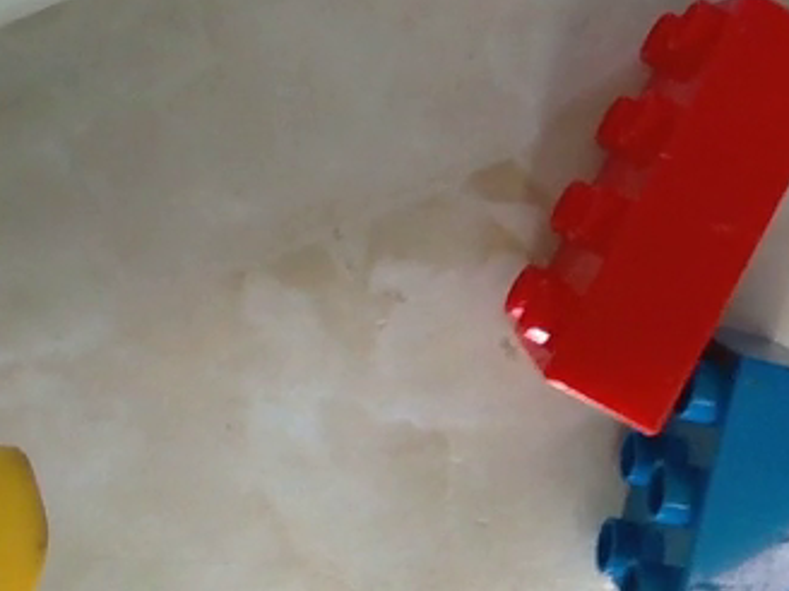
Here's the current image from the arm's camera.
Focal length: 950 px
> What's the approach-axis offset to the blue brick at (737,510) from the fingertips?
Still 0.032m.
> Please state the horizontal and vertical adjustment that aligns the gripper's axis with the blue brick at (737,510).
It's 0.035m right and 0.035m down.
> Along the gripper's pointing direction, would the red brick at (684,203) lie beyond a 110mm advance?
no
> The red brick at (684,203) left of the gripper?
no
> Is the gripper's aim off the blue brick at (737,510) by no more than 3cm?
no
